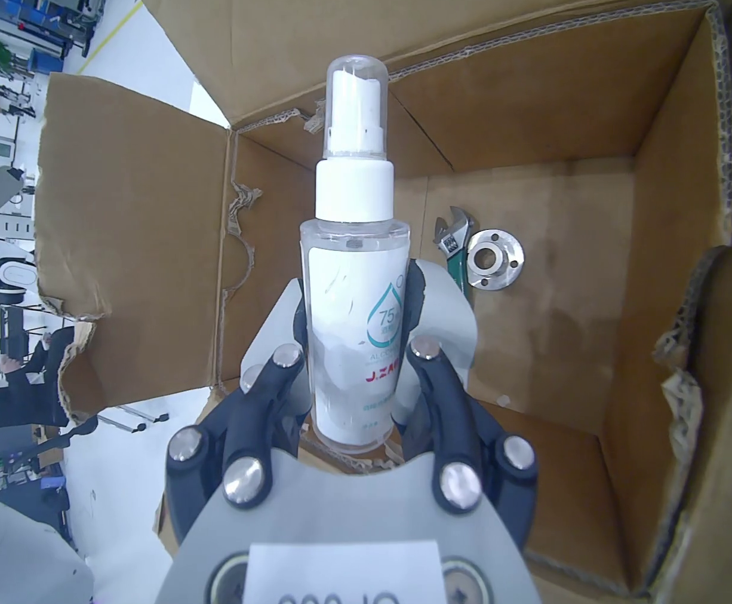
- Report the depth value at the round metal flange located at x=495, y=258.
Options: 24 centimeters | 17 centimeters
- 24 centimeters
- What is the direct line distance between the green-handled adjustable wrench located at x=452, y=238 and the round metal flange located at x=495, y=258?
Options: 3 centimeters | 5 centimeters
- 5 centimeters
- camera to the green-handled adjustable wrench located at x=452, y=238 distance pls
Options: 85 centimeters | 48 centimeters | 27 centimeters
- 27 centimeters
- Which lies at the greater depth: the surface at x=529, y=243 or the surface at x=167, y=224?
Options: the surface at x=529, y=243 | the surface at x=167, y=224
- the surface at x=529, y=243
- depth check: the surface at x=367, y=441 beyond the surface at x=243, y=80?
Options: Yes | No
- No
